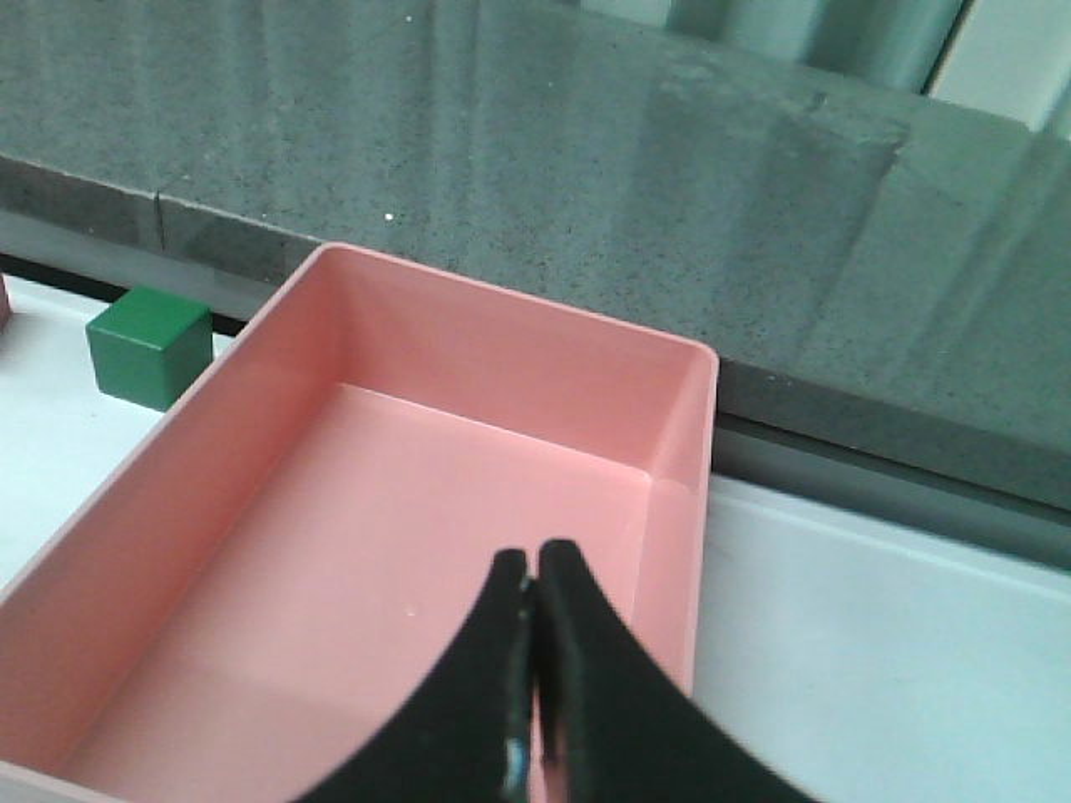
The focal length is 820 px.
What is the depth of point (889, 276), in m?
0.604
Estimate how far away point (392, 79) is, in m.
0.718
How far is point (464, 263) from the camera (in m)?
0.510
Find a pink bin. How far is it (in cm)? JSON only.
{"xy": [273, 569], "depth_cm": 41.9}
